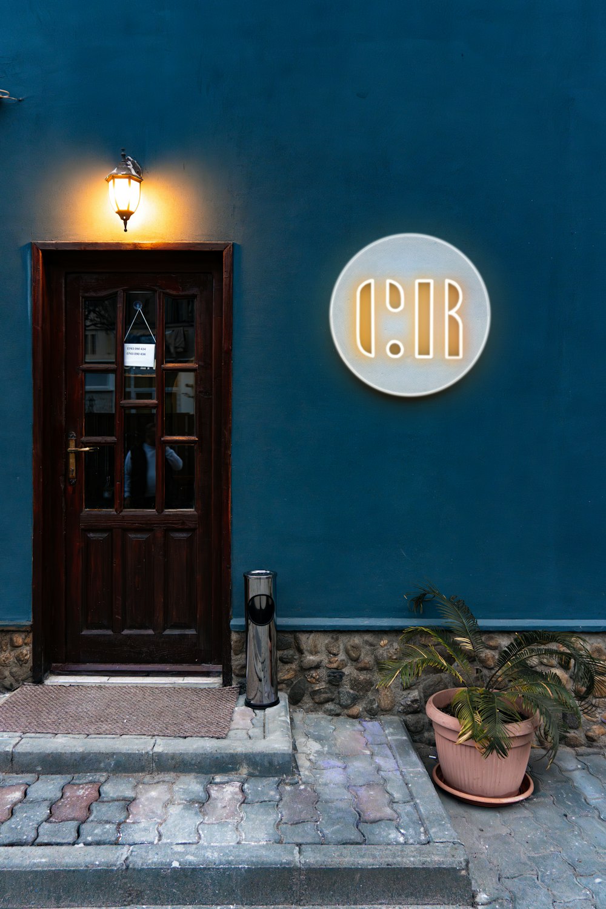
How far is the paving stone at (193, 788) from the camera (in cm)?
321.3
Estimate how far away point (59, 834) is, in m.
2.846
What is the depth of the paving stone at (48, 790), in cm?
320.5
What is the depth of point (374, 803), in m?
3.113
